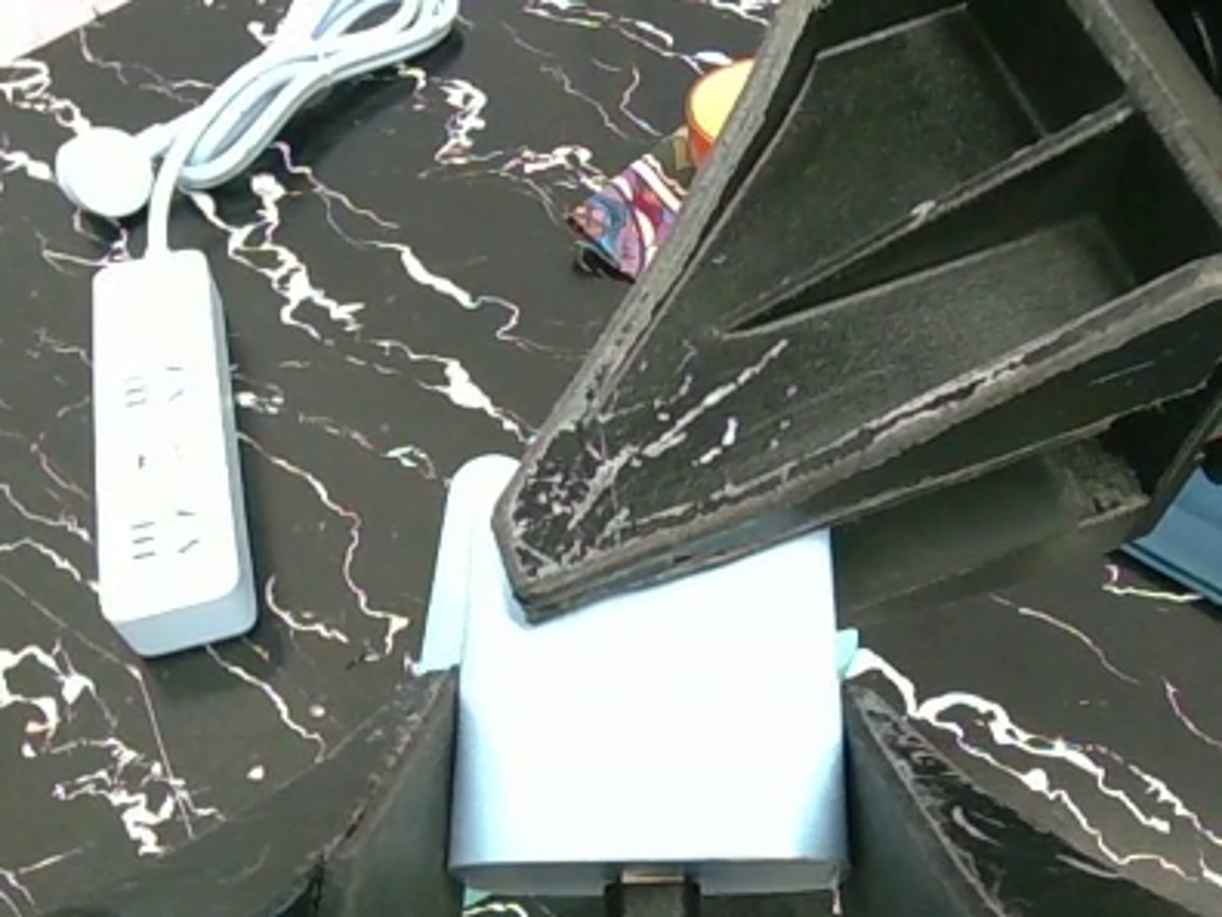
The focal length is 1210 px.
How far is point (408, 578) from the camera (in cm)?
41.7
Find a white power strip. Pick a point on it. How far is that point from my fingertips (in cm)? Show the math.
Where the fingertips would meet: pixel (661, 724), depth ~ 14.9 cm
White power strip: pixel (174, 569), depth ~ 38.7 cm
Forward = object depth - fingertip depth = 38.7 - 14.9 = 23.8 cm
Right of the fingertips ~ -16.0 cm
Down from the fingertips ~ -1.9 cm
Distance = sqrt(forward**2 + right**2 + down**2) = sqrt(23.8**2 + (-16.0)**2 + (-1.9)**2) = 28.7 cm
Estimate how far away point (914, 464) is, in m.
0.13
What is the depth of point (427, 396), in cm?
46.6
